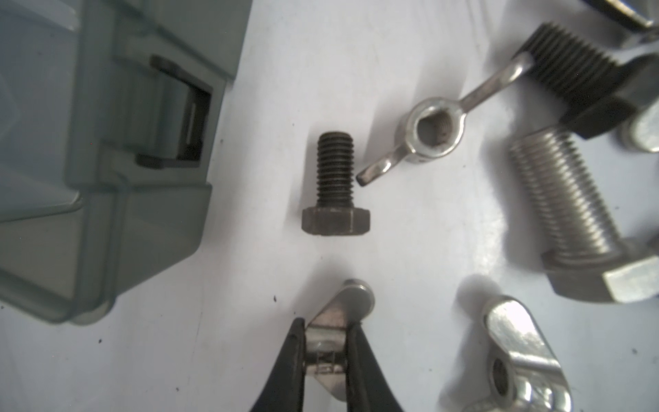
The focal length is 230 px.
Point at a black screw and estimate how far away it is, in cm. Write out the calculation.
Position in the image: (333, 218)
Edges: (336, 132), (336, 235)
Size in the image = 235 - 132 = 103 px
Real size ≈ 3.3 cm
Depth = focal length × real size / size in the image = 230 × 3.3 / 103 = 7.4 cm
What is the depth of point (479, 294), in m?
0.089
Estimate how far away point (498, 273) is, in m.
0.087
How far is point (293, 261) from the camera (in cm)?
9.8
